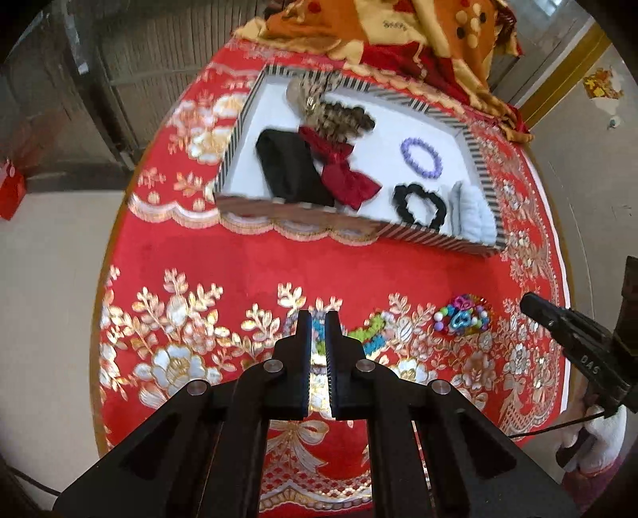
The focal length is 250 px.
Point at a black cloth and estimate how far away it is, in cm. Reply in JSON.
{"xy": [290, 167], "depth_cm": 19.1}
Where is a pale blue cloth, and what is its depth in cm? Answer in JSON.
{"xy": [472, 215], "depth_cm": 23.9}
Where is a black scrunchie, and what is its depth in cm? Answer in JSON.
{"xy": [419, 205], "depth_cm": 26.4}
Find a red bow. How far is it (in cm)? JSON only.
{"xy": [347, 175], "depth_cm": 22.5}
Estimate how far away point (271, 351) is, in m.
0.19
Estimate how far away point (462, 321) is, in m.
0.22
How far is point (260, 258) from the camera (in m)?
0.21
